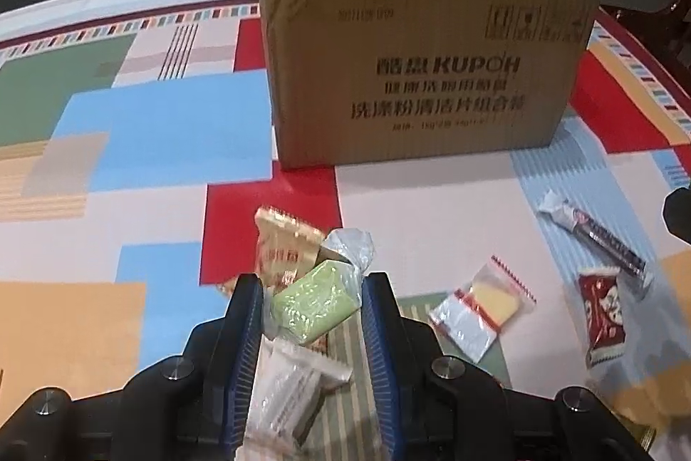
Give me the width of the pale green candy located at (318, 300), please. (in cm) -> 2.2 cm
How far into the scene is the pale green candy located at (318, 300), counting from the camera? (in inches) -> 4.7 in
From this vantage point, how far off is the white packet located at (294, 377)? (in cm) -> 20.3 cm
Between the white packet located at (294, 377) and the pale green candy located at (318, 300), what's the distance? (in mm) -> 108 mm
